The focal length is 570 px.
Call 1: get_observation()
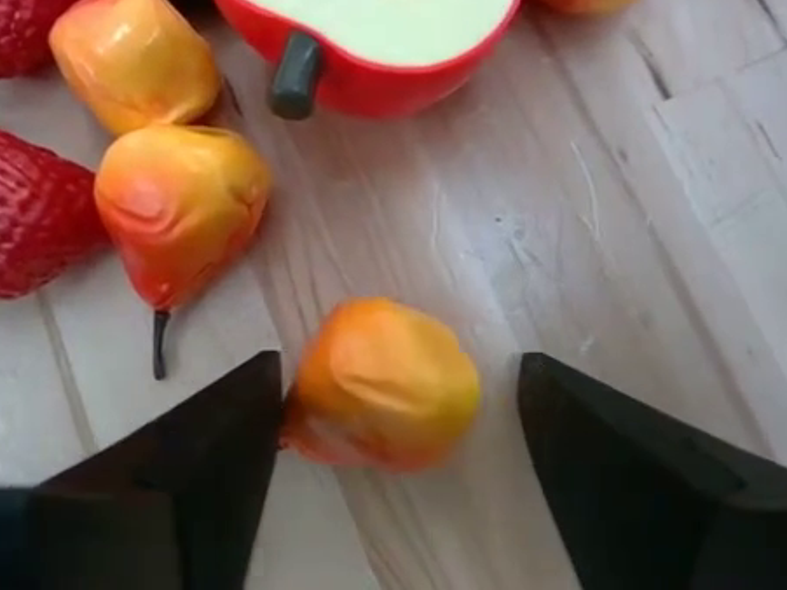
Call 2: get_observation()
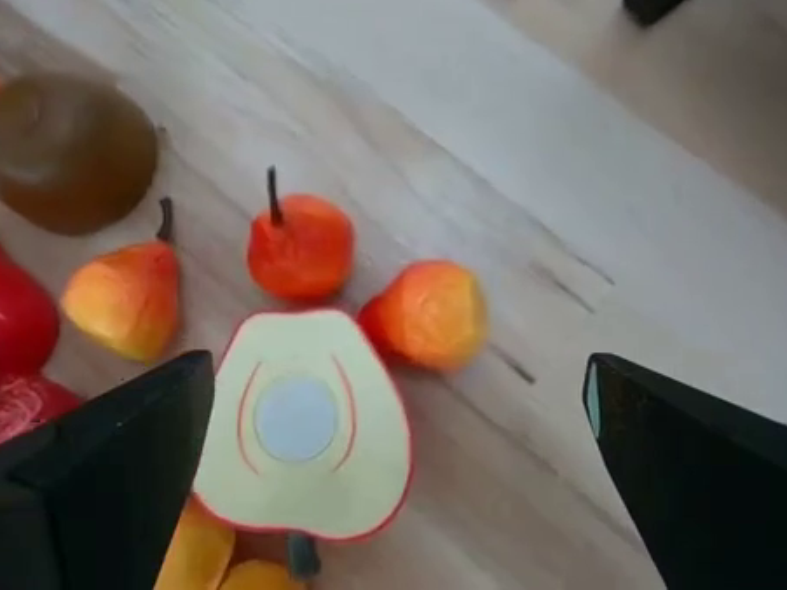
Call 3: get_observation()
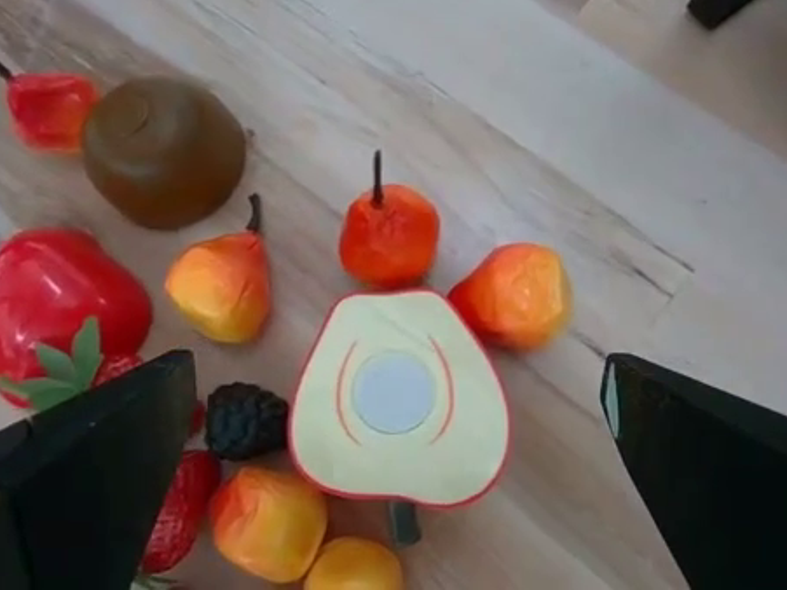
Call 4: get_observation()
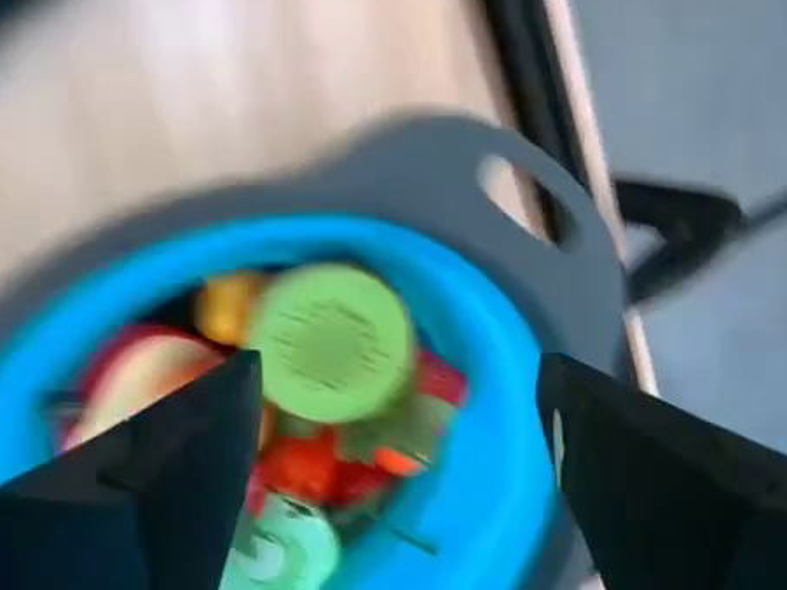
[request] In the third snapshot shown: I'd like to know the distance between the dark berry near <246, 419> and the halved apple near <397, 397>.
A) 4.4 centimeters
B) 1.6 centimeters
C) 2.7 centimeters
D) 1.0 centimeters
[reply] A)
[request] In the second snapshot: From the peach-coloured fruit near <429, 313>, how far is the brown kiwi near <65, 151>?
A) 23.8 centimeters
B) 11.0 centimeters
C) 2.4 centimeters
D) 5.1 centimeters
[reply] B)
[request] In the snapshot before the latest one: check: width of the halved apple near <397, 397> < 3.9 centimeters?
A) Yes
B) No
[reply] B)
